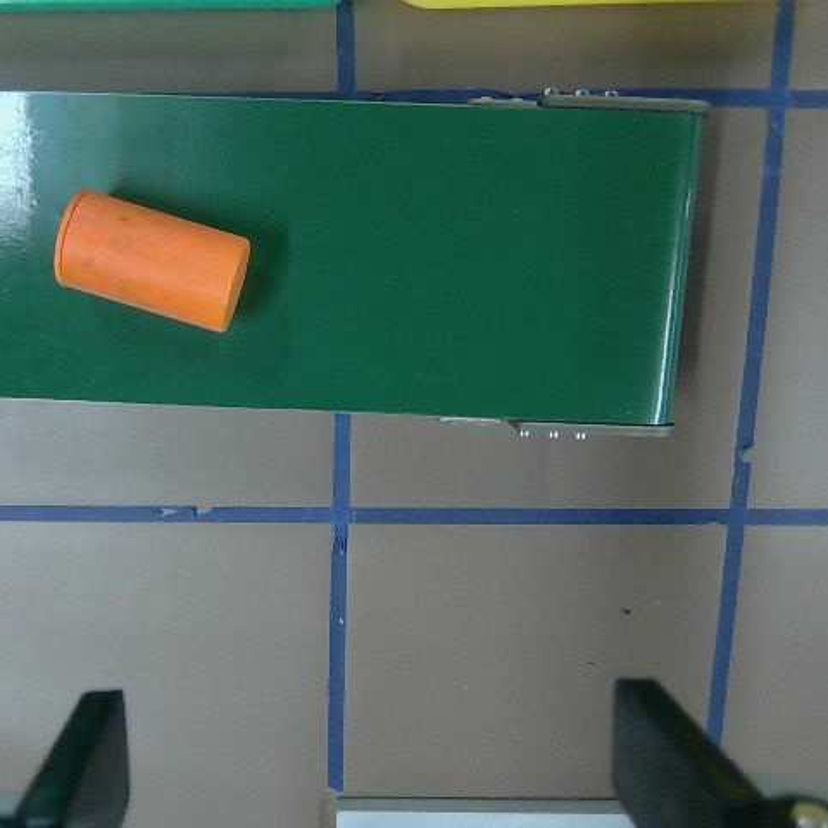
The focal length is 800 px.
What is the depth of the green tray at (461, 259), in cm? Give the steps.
True span ~ 14.7 cm
Edges: (217, 404), (226, 99)
Span in pixels = sqrt((226 - 217)**2 + (404 - 99)**2) = 305 px
Depth = focal length * true span / span in pixels = 800 * 14.7 / 305 = 38.6 cm
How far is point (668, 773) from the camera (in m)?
0.123
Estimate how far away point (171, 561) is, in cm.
49.4
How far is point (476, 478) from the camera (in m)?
0.480
